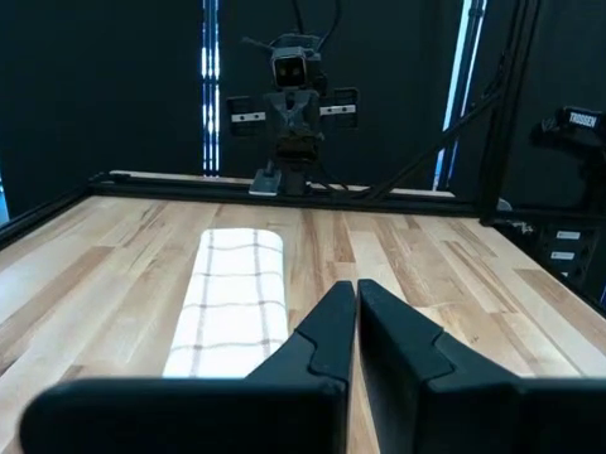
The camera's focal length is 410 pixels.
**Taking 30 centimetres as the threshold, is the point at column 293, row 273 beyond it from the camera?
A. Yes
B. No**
A. Yes

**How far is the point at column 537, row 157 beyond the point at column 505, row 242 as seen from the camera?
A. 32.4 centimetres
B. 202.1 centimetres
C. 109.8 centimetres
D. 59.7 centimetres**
D. 59.7 centimetres

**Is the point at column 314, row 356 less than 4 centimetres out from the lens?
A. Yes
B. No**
B. No

